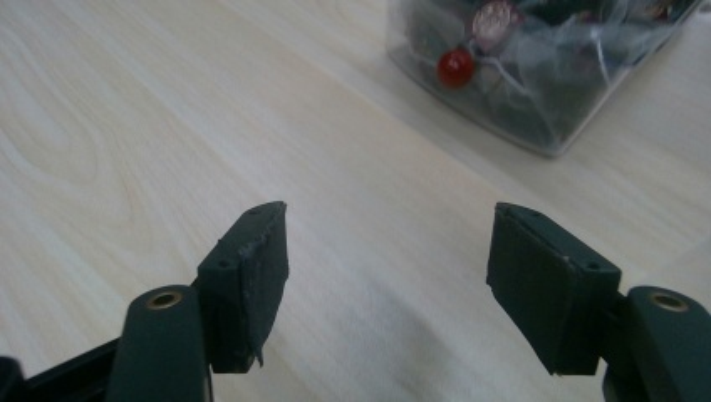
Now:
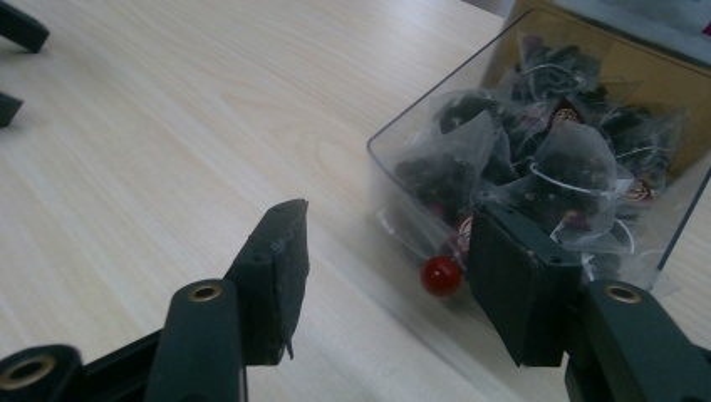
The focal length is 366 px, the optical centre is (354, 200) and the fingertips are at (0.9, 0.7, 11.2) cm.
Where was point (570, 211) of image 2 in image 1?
[584, 11]
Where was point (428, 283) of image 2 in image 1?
[442, 74]
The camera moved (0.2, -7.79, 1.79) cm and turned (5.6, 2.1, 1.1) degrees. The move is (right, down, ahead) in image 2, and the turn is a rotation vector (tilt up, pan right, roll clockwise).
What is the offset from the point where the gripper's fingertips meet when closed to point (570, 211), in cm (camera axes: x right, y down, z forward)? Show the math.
Match in image 1: (584, 11)
Lens distortion: small
Corrected for the turn = (584, 11) rotated by (-5.6, -2.1, -1.1) degrees = (553, 54)
Disparity in y = 54 - 211 = -157 px
Pixels from centre = 54 - 200 = -146 px
Depth = (focal length * move down - pixels from centre * move ahead) / disparity = (366 * (-7.79) - (-146) * 1.79) / (-157) = (-2851.14 - (-261.34)) / (-157) = -2589.8 / (-157) = 16.5 cm
Right of the camera = (x - centre x) * depth / focal length = (570 - 354) * 16.5 / 366 = 9.7 cm
Down from the camera = (y - centre y) * depth / focal length = (211 - 200) * 16.5 / 366 = 0.5 cm
From the fingertips = (right, down, depth) - fingertips = (9.7, 0.5, 16.5) - (0.9, 0.7, 11.2) = (8.8, -0.2, 5.3) cm
Would the fingertips close on that exact spot? no
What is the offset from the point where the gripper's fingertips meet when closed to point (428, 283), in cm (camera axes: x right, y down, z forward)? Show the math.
Match in image 1: (442, 74)
Lens distortion: small
Corrected for the turn = (442, 74) rotated by (-5.6, -2.1, -1.1) degrees = (424, 112)
Disparity in y = 112 - 283 = -171 px
Pixels from centre = 112 - 200 = -88 px
Depth = (focal length * move down - pixels from centre * move ahead) / disparity = (366 * (-7.79) - (-88) * 1.79) / (-171) = (-2851.14 - (-157.52)) / (-171) = -2693.62 / (-171) = 15.8 cm
Right of the camera = (x - centre x) * depth / focal length = (428 - 354) * 15.8 / 366 = 3.2 cm
Down from the camera = (y - centre y) * depth / focal length = (283 - 200) * 15.8 / 366 = 3.6 cm
From the fingertips = (right, down, depth) - fingertips = (3.2, 3.6, 15.8) - (0.9, 0.7, 11.2) = (2.3, 2.9, 4.6) cm
Would the fingertips close on that exact spot? no
